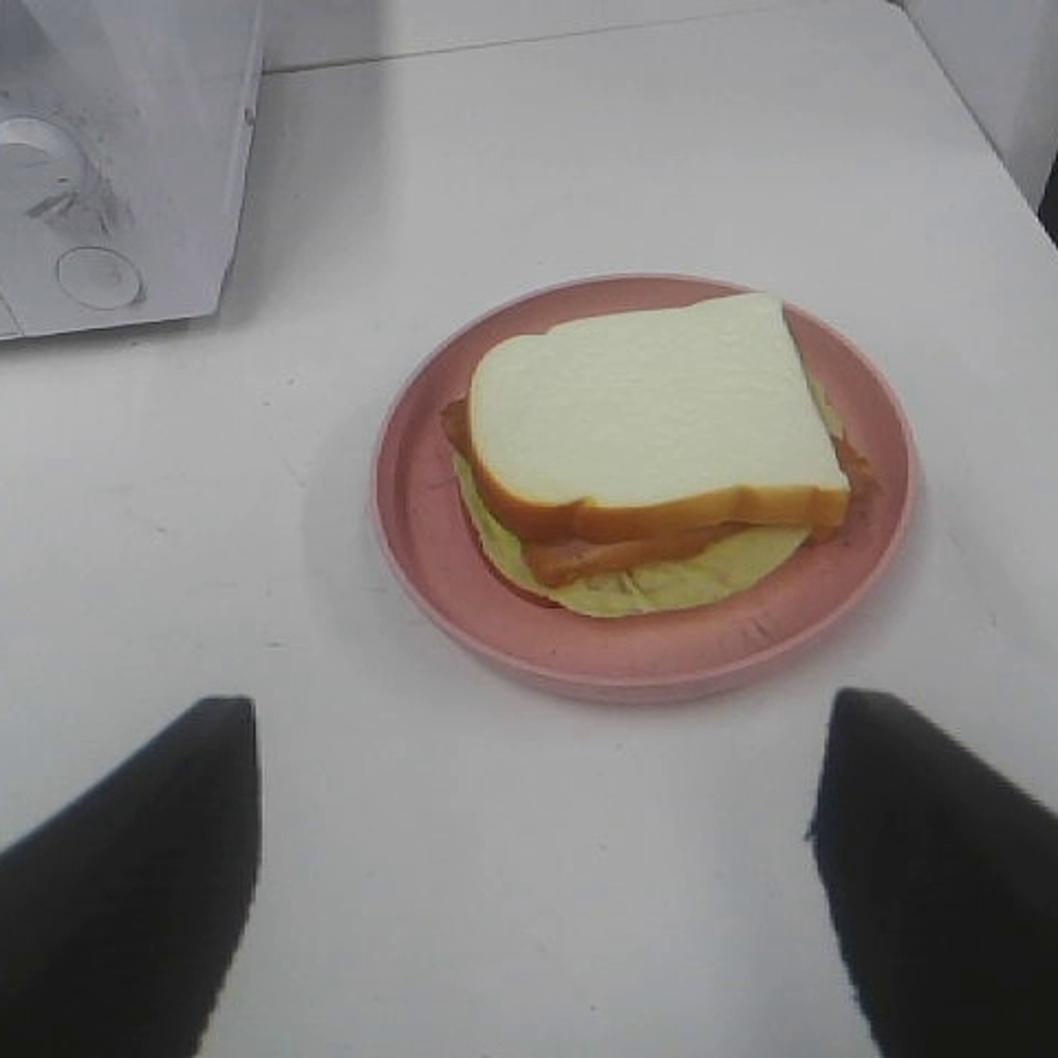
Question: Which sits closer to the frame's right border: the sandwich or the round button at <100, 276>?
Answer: the sandwich

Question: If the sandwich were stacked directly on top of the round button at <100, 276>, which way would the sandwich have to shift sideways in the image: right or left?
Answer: left

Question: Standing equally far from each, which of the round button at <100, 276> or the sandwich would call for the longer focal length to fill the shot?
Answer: the round button

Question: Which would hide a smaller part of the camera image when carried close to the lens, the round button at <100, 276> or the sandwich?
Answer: the round button

